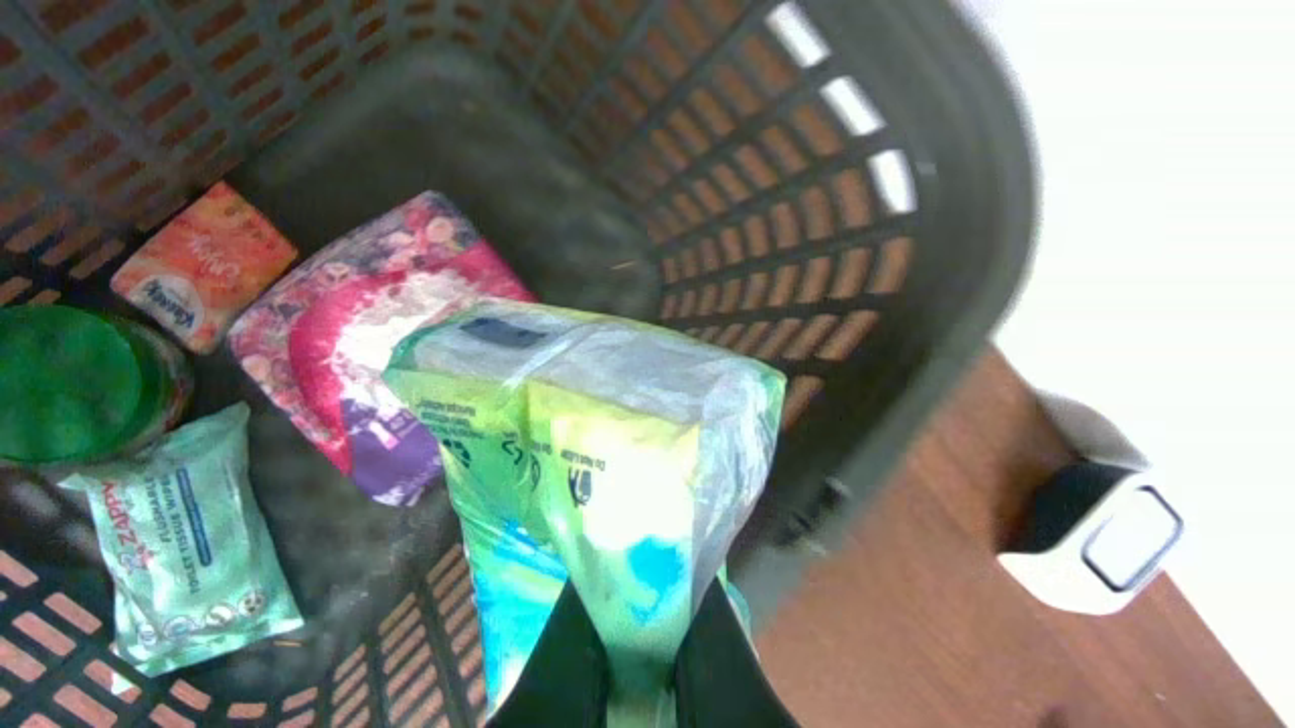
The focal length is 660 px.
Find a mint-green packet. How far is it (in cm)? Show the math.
Pixel: (205, 603)
Endpoints: (155, 447), (224, 654)
Size in pixels = √((224 − 155)² + (654 − 447)²) = 218 px
Physical size ≈ 11.2 cm
Depth = focal length × physical size / size in pixels = 660 × 11.2 / 218 = 33.9 cm
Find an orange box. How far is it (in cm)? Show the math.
Pixel: (213, 259)
Endpoints: (156, 320), (255, 210)
Size in pixels = √((255 − 156)² + (320 − 210)²) = 148 px
Physical size ≈ 7.3 cm
Depth = focal length × physical size / size in pixels = 660 × 7.3 / 148 = 32.6 cm
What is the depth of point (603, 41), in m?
0.326
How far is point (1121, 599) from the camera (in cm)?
54.9
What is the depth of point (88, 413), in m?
0.271
